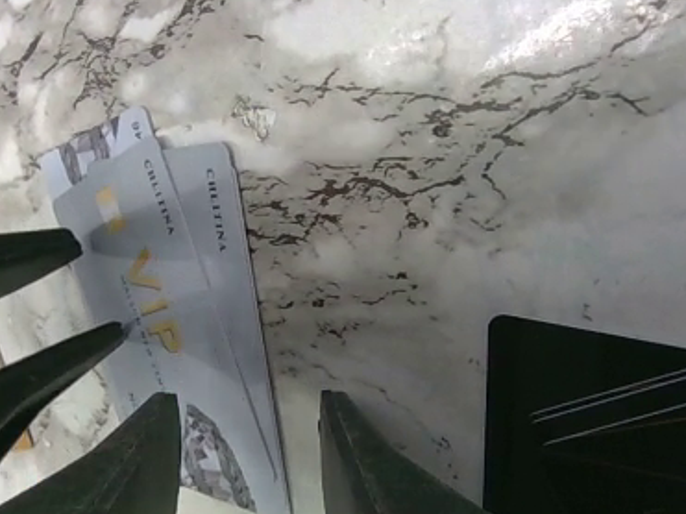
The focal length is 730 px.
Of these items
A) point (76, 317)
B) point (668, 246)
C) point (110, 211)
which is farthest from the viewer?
point (76, 317)

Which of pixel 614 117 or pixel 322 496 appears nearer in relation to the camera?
pixel 614 117

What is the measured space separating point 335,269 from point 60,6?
0.333 ft

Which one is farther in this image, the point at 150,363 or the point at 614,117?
the point at 150,363

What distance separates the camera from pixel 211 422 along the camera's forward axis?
7.03 inches

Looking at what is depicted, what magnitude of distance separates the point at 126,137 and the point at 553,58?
0.105 meters

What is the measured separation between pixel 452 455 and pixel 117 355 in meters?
0.107

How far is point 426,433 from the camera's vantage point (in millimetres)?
137

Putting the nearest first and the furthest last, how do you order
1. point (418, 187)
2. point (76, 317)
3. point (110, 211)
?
point (418, 187) → point (110, 211) → point (76, 317)

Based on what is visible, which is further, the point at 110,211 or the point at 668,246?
the point at 110,211

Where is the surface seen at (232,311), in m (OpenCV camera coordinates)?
(-0.025, 0.012, 0.163)

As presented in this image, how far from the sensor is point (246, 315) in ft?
0.526

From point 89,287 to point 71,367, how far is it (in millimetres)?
43

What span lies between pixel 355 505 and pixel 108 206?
12.0cm

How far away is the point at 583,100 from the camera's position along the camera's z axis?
0.107 metres

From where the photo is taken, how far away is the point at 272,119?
14.4 centimetres

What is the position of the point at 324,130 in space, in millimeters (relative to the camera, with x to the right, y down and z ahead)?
(-4, -23, 136)

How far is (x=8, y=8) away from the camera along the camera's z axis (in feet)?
0.639

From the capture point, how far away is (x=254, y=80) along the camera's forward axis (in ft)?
0.475

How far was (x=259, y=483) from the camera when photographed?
0.173m

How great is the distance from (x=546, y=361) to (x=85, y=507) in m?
0.073

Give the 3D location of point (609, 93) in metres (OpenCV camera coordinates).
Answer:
(0.036, -0.022, 0.104)

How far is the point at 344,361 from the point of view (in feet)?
0.480
